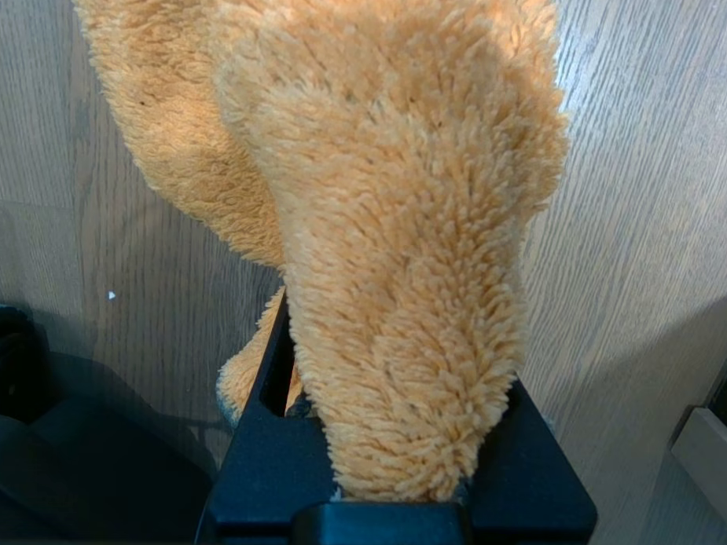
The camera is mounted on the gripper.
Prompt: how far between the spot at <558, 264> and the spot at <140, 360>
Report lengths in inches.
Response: 16.5 in.

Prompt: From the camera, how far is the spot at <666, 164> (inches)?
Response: 17.4 in.

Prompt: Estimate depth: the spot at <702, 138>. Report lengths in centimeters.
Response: 43.6 cm.

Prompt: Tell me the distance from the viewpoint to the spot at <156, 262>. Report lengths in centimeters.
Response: 46.4 cm.

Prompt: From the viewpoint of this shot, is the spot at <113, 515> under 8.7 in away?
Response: No.

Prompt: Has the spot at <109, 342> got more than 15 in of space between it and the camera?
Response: Yes.

